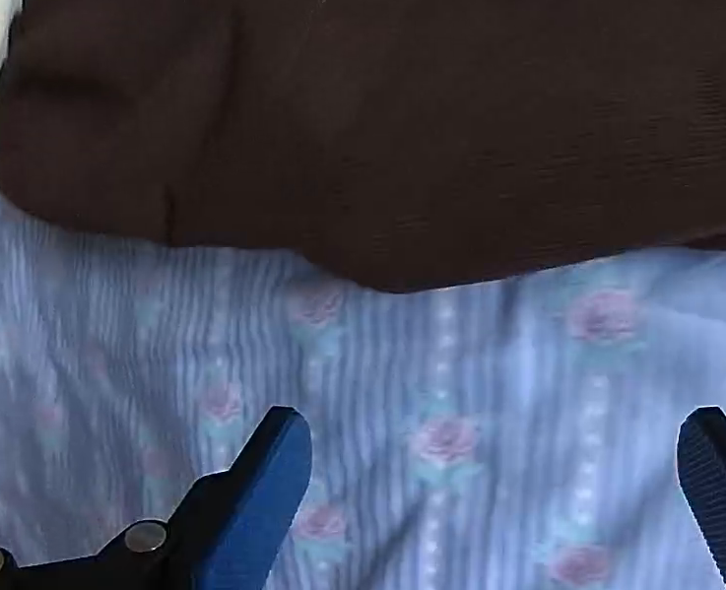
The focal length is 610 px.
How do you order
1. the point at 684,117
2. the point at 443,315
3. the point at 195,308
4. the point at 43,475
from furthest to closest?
the point at 43,475 → the point at 195,308 → the point at 443,315 → the point at 684,117

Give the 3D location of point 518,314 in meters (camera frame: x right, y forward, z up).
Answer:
(0.059, 0.222, -0.008)

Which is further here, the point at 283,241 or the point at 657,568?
the point at 283,241

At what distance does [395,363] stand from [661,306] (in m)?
0.109

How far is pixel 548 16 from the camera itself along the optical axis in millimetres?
209

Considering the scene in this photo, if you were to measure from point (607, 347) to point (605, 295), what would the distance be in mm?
19

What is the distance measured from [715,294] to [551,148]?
0.081m

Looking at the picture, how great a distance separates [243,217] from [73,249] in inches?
6.39

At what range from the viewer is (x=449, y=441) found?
0.775 ft

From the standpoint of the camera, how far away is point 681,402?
19.2 centimetres

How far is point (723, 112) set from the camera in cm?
17.4

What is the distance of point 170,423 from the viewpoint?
0.323 m

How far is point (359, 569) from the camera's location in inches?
10.38

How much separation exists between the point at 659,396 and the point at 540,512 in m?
0.066

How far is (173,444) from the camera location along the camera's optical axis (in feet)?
1.061

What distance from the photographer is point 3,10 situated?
1.397 ft

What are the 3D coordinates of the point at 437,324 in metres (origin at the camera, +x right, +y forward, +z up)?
(0.030, 0.238, -0.012)

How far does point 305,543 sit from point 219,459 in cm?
6.3

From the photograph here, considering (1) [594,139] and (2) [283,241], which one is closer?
(1) [594,139]

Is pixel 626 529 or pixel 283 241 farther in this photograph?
pixel 283 241

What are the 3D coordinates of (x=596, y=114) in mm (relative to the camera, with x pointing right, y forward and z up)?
(83, 197, 65)

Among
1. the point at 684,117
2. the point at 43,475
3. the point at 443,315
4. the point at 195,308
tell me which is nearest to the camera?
the point at 684,117

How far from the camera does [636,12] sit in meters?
0.192
